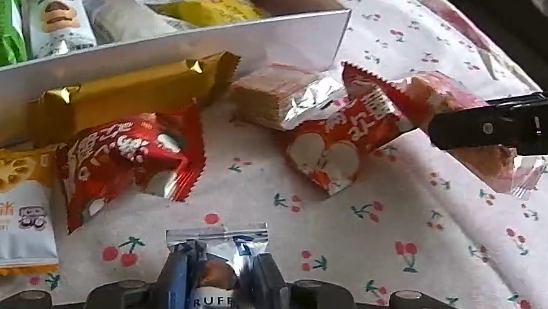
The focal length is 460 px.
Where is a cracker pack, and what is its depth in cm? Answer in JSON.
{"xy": [279, 94], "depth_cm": 21.7}
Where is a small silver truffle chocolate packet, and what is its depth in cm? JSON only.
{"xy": [217, 251], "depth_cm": 14.4}
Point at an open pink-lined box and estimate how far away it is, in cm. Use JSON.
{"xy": [131, 57], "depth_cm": 21.0}
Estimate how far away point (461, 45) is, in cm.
35.3
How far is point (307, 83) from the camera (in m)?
0.22
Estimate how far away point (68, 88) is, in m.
0.20
